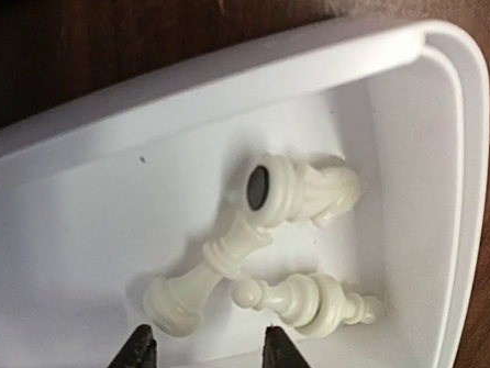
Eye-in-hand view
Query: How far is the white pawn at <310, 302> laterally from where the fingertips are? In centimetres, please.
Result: 2.8 right
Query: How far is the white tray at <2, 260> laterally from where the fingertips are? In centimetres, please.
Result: 6.9 left
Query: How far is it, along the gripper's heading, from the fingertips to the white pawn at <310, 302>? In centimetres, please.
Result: 0.7
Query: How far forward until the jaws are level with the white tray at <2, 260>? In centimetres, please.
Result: 1.8
